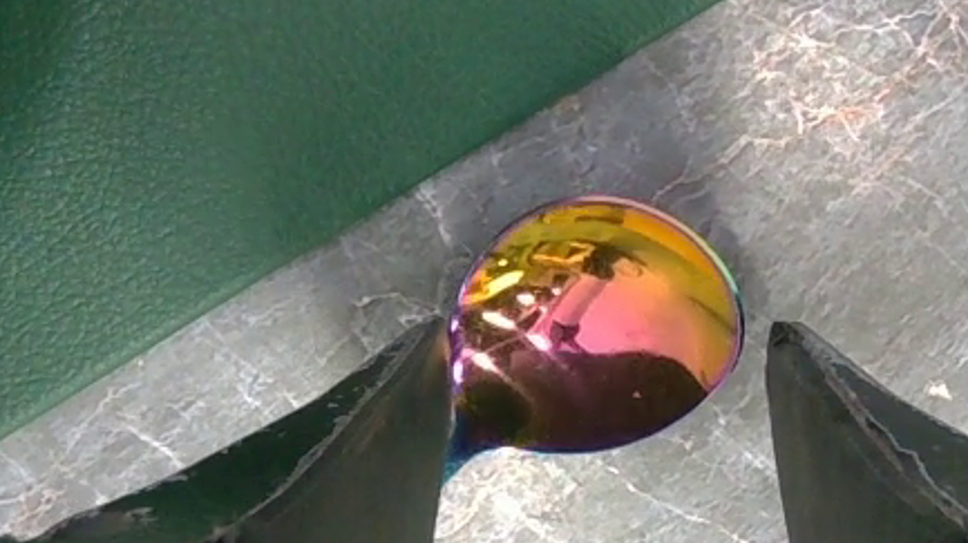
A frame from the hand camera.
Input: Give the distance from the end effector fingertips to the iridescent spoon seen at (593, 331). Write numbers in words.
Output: one centimetre
